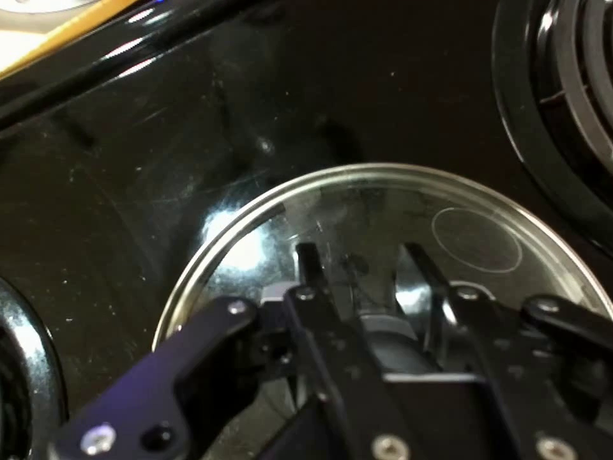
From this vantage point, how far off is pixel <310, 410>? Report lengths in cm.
9 centimetres
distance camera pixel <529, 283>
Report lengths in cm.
20 centimetres
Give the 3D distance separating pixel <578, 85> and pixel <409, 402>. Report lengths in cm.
18 centimetres
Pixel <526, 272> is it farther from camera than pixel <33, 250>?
no
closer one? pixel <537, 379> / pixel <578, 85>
pixel <537, 379>
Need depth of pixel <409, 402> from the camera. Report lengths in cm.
9 centimetres
